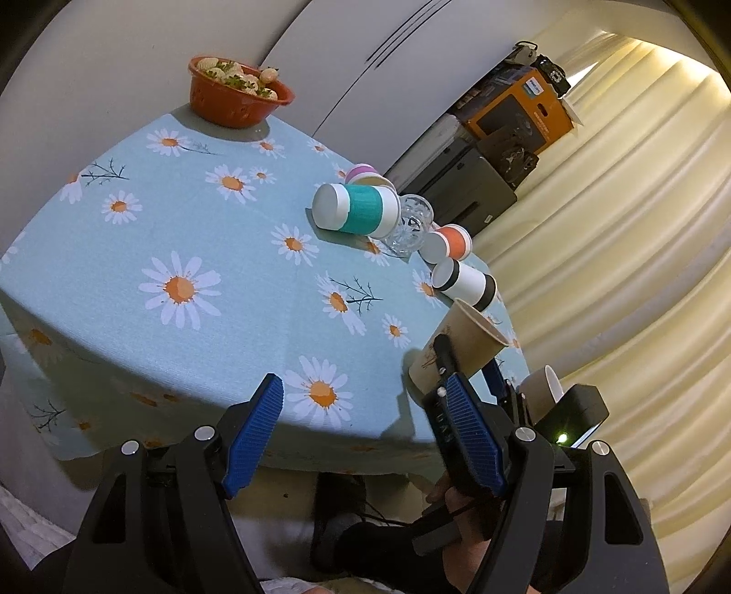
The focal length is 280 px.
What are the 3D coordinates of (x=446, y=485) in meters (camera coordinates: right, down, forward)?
(0.068, 0.153, 0.198)

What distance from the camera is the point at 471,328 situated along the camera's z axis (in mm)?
233

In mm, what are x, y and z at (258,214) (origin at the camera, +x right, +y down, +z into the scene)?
(-113, -96, 269)

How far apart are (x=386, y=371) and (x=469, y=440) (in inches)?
7.13

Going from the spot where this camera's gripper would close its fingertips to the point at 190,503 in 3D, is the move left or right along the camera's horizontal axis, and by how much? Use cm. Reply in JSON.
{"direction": "left", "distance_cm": 4.2}

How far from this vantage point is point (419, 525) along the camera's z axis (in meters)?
0.206

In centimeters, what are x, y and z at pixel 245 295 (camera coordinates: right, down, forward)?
(-9.7, -0.8, 21.0)

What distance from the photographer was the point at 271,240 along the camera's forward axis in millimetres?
262

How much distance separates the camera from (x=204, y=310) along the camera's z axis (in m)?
0.179

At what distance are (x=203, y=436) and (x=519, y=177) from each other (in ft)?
5.023

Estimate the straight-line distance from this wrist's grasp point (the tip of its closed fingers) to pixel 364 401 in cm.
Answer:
11.0

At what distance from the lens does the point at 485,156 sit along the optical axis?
113.1 cm

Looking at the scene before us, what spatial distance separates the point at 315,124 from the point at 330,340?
1.554m

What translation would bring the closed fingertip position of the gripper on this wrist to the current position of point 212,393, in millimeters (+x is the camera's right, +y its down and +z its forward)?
(-97, 20, 23)

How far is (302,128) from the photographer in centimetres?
136.1

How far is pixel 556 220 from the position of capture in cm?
102.2

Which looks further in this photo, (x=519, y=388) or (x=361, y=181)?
(x=519, y=388)

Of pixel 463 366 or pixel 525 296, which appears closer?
pixel 463 366

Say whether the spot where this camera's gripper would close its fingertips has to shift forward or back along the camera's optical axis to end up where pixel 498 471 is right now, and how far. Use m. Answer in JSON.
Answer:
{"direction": "back", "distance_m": 0.065}

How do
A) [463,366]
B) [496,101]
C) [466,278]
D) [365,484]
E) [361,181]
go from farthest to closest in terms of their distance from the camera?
[496,101]
[365,484]
[466,278]
[361,181]
[463,366]

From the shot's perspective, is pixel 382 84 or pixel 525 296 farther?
pixel 382 84

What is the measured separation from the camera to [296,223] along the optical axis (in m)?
0.301

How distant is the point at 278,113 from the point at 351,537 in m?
1.809

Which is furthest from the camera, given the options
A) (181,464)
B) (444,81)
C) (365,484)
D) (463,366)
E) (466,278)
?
(444,81)

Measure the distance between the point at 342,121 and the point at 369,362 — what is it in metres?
1.549

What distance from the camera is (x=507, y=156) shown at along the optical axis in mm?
1083

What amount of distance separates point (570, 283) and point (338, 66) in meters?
1.521
